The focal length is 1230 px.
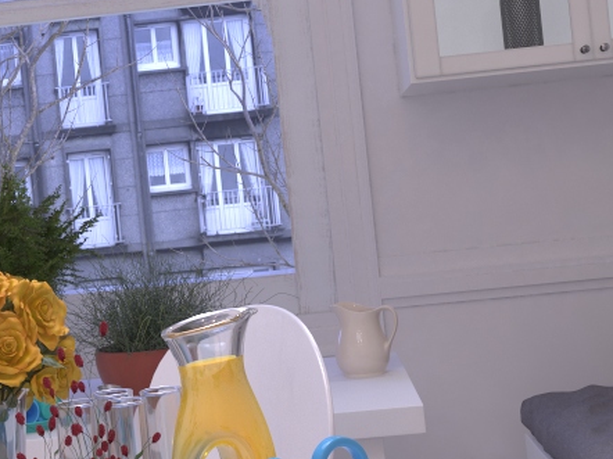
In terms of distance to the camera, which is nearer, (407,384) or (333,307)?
(407,384)

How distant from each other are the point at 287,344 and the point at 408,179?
139 centimetres

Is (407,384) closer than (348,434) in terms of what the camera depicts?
No

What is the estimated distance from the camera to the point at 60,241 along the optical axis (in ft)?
9.01

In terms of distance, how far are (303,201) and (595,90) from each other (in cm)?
80

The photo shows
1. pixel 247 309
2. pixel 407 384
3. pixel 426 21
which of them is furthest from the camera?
pixel 426 21

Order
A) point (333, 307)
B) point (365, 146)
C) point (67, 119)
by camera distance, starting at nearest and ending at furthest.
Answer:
1. point (333, 307)
2. point (365, 146)
3. point (67, 119)

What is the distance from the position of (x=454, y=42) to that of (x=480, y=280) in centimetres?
69

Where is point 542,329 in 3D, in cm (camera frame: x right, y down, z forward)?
(61, 25, 320)

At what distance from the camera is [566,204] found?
3.19m

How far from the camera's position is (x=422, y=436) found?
10.5 feet

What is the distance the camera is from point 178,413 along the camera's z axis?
1268 millimetres

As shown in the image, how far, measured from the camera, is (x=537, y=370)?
3.21 meters

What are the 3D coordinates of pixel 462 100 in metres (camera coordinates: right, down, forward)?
(0.40, -0.33, 3.19)

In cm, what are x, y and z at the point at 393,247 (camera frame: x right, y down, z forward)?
(22, 5, 320)

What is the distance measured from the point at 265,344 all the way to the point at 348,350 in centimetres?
67

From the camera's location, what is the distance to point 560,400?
288 cm

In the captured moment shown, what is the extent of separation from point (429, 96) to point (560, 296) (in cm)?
61

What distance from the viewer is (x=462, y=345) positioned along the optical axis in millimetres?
3207

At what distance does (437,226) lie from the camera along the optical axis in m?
3.20

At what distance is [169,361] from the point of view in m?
2.03

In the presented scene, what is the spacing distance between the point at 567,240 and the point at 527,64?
0.59 m

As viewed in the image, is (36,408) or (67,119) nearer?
(36,408)
